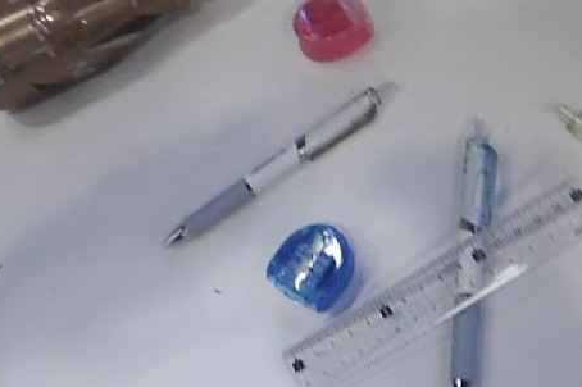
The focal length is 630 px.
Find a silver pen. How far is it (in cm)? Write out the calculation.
Position in the image: (359, 109)
Edge pixels: (164, 242), (395, 88)
Size in pixels = √((395 - 164)² + (242 - 88)²) = 278 px
True size ≈ 14.9 cm
Distance = focal length · true size / size in pixels = 630 · 14.9 / 278 = 33.8 cm
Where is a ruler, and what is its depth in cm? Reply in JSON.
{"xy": [336, 358], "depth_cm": 29.8}
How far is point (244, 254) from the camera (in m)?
0.330
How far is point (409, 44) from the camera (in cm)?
34.9
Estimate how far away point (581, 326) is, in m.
0.279
